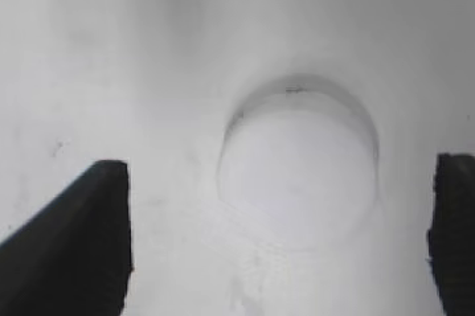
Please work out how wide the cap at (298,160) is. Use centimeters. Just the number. 3.8
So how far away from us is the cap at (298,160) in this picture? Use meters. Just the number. 0.156
